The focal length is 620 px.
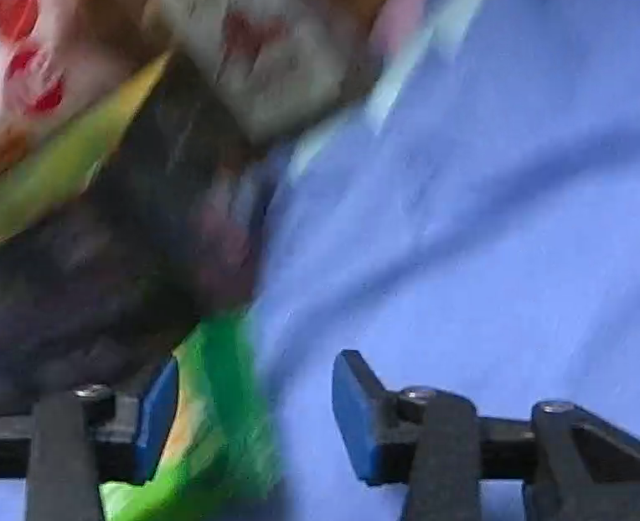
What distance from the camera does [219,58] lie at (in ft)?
1.03

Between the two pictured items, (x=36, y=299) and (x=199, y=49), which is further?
(x=199, y=49)

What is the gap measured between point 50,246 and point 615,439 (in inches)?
7.64

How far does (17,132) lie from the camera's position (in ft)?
1.10

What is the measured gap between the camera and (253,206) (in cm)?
30.3

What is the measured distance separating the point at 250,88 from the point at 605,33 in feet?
0.60

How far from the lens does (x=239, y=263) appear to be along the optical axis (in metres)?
0.27

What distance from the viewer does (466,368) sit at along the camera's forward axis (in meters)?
0.17

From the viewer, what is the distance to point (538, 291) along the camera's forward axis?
0.17 meters

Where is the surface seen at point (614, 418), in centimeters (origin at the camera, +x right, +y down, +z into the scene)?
(6.9, 3.7, 13.2)

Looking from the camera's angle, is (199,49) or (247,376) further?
(199,49)

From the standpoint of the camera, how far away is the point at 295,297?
0.731ft

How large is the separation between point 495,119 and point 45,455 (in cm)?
20.8

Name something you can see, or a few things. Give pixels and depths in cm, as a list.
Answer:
- green packet [214, 434]: 17.4 cm

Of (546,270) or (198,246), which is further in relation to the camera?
(198,246)

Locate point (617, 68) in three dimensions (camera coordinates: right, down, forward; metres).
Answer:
(0.116, -0.071, 0.214)

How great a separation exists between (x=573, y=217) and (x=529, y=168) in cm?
3.2

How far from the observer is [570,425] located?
0.289 feet
